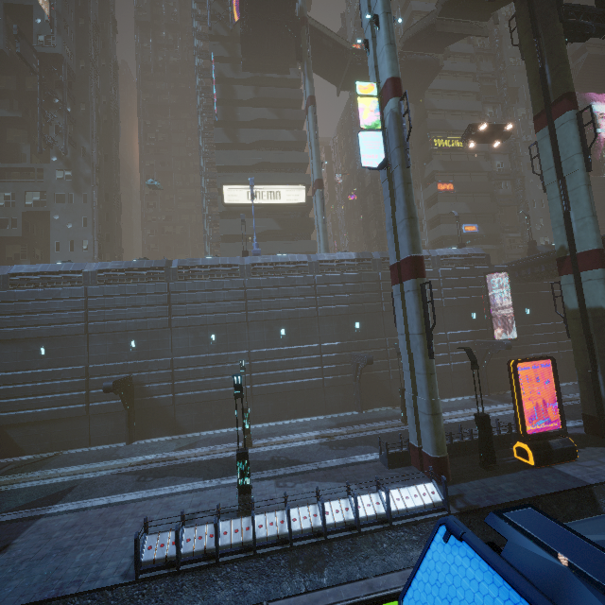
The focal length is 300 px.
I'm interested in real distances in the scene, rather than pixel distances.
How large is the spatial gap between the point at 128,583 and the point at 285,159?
40.9 meters

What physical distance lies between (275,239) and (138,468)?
94.7 feet

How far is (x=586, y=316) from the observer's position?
1667 cm

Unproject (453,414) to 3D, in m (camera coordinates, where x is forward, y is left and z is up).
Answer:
(22.84, -11.39, -8.46)

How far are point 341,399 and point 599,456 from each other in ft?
51.7

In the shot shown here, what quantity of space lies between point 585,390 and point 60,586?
24.8 m

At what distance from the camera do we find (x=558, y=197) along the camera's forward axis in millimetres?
17781

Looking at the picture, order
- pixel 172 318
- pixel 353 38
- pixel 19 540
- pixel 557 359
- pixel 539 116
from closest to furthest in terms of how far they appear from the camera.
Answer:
pixel 19 540
pixel 539 116
pixel 172 318
pixel 557 359
pixel 353 38

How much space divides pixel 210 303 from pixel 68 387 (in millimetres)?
11735

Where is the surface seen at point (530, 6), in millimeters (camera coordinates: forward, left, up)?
(18500, -13962, 18124)

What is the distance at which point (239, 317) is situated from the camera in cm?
2494

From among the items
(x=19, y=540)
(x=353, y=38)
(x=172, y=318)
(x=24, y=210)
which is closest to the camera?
(x=19, y=540)

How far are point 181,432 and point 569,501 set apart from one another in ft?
75.7

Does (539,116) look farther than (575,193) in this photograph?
Yes

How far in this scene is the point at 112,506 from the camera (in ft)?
45.0

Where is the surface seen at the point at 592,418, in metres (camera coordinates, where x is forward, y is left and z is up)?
(16.69, -15.98, -6.39)

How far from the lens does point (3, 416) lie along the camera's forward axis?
2142cm

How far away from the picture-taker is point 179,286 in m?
24.4

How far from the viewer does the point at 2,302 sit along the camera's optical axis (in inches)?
880

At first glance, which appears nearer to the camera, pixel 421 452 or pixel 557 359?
pixel 421 452

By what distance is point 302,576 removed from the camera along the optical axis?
31.8 feet

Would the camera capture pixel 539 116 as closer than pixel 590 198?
No

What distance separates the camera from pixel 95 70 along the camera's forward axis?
41.2m
